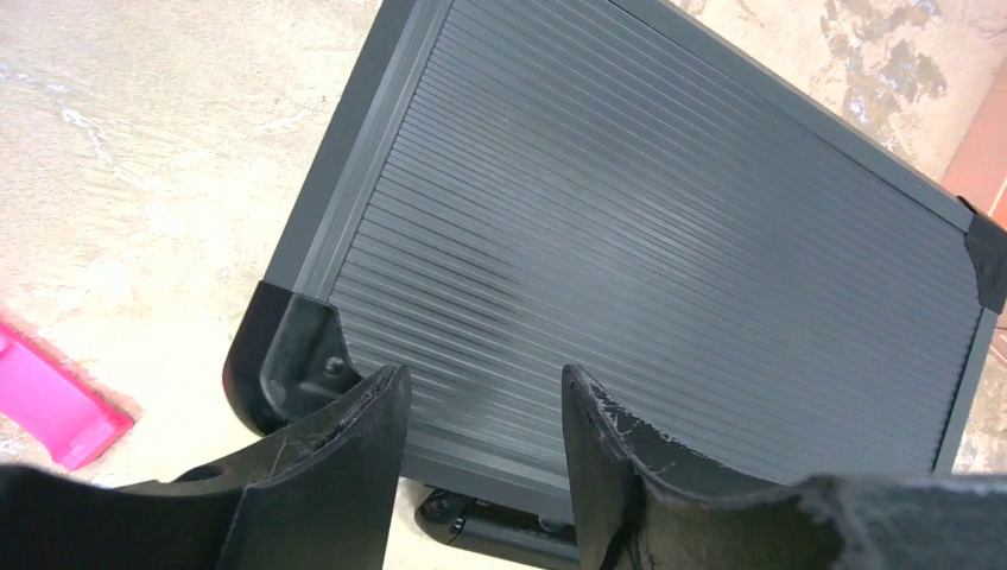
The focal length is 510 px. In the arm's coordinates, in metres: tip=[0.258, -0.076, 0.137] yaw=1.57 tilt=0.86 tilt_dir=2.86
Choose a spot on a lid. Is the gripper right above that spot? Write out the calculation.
Lid: at (666, 239)
Where the gripper would land: (461, 360)
Offset right in the picture ~ 0.081 m
Offset up in the picture ~ 0.044 m
Picture right, in the arm's axes = (cos(yaw), sin(yaw)) = (cos(1.57), sin(1.57)) = (0.001, 1.000)
Picture up, in the arm's axes = (-sin(yaw), cos(yaw)) = (-1.000, 0.001)
Move = offset right * picture right + offset up * picture up = 0.081 * (0.001, 1.000) + 0.044 * (-1.000, 0.001) = (-0.044, 0.081) m
Goal = tip + move = (0.258, -0.076) + (-0.044, 0.081) = (0.214, 0.005) m
Length of the move = sqrt((-0.044)**2 + 0.081**2) = 0.092 m
Lined up (within 0.02 m)? 0.092 >= 0.02, so no
